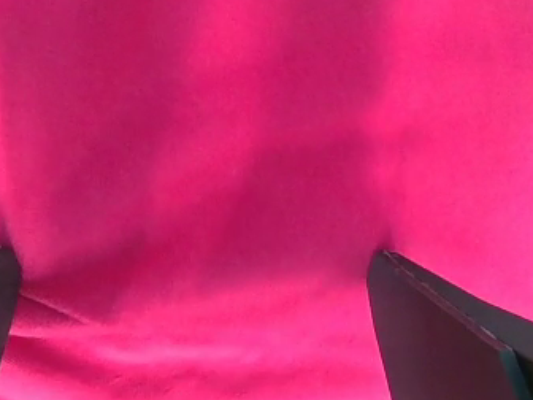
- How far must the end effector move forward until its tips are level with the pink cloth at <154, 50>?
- 2.1 cm
